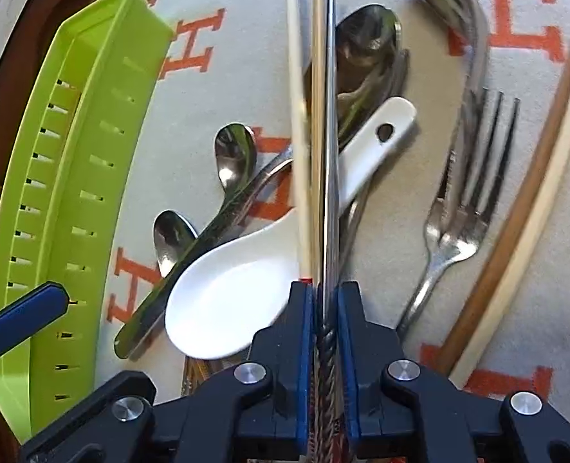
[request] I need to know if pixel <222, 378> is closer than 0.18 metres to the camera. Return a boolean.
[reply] True
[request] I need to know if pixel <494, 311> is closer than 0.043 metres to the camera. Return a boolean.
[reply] False
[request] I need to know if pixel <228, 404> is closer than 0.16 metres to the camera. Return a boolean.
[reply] True
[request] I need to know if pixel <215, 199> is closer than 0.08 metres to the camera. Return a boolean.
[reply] False
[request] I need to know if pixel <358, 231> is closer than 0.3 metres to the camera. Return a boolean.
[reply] True
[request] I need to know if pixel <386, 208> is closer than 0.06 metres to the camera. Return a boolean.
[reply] False
